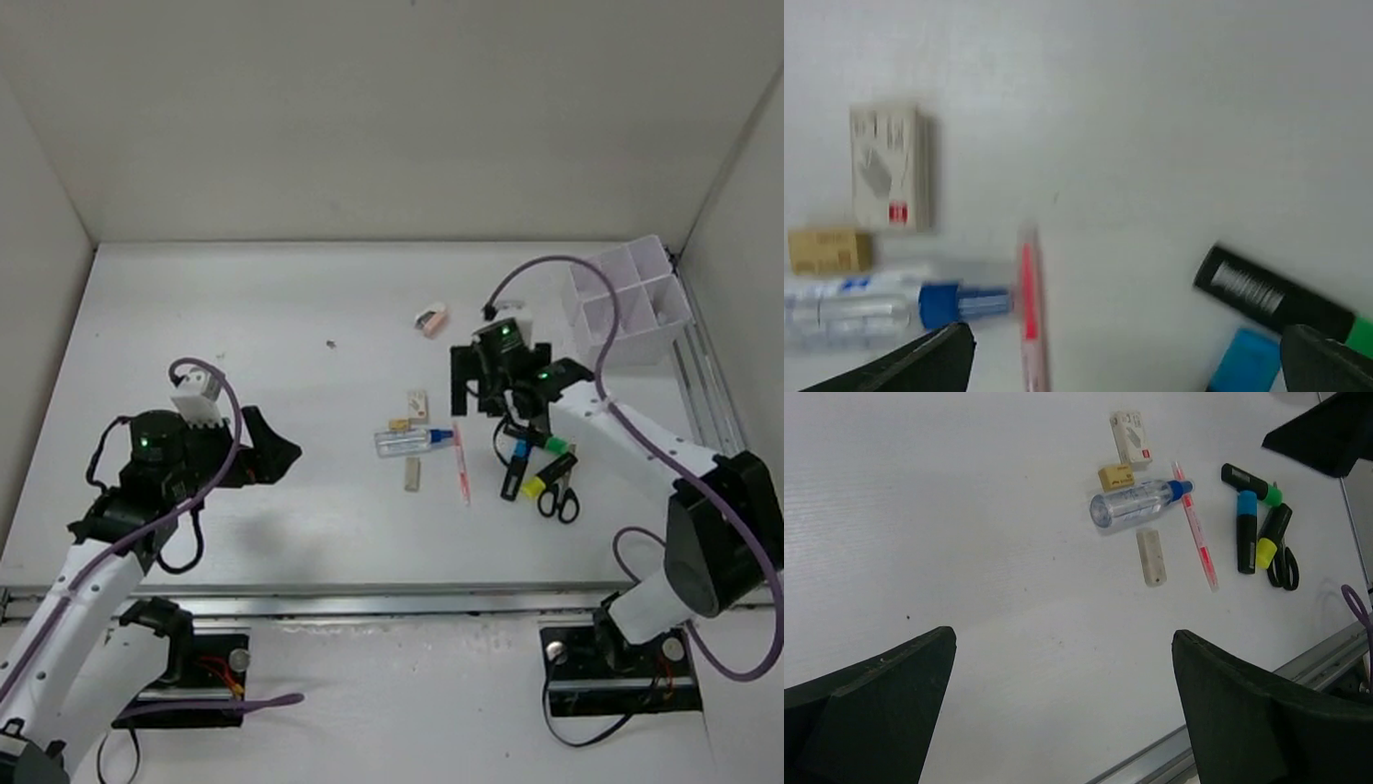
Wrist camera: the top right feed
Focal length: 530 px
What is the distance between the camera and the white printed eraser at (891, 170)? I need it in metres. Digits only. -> 0.232
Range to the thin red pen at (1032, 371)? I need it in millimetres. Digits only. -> 257
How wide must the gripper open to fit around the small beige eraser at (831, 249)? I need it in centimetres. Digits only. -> 2.3
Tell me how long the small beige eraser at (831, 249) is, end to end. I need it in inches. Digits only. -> 1.5
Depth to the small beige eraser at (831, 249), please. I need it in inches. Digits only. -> 9.4
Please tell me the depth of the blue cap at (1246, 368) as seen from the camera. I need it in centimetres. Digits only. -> 24.2
